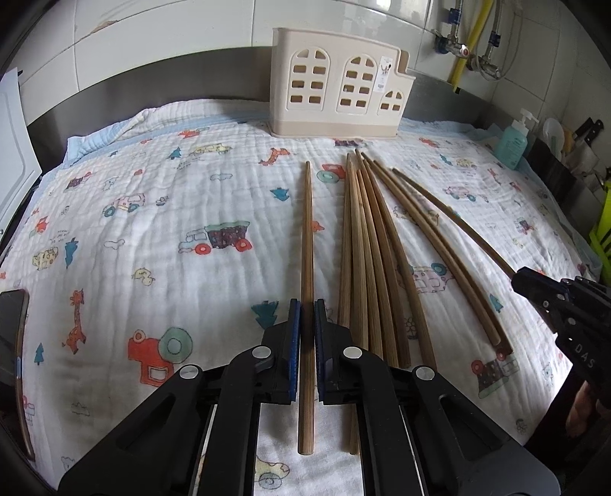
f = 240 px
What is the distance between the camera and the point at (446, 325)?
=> 133mm
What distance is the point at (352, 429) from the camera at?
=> 91mm
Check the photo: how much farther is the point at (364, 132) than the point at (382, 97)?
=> 39mm
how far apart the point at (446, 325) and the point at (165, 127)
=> 411mm
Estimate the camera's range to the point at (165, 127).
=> 273mm
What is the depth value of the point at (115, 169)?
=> 206mm
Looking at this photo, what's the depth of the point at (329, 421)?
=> 94mm
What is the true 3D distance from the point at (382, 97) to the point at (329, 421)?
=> 336mm
